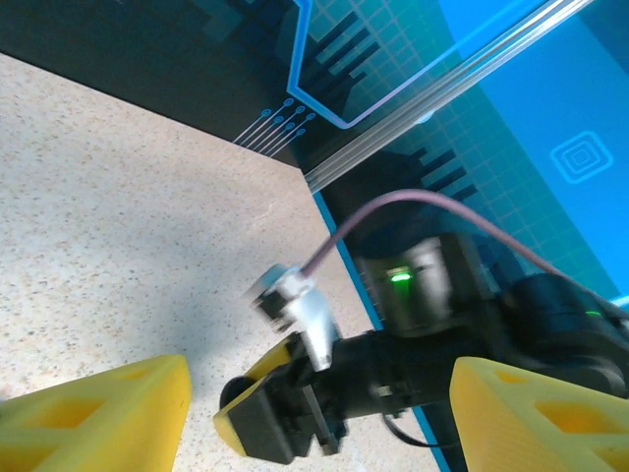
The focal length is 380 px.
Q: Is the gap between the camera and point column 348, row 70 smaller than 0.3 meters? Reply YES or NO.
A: NO
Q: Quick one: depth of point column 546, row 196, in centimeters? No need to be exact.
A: Maybe 70 centimeters.
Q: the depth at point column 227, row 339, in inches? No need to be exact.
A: That's 18 inches.
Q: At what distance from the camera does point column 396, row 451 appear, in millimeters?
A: Roughly 606 millimeters from the viewpoint.
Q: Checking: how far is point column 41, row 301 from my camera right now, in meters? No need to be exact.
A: Roughly 0.31 meters.
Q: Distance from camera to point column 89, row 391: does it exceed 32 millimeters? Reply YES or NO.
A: YES
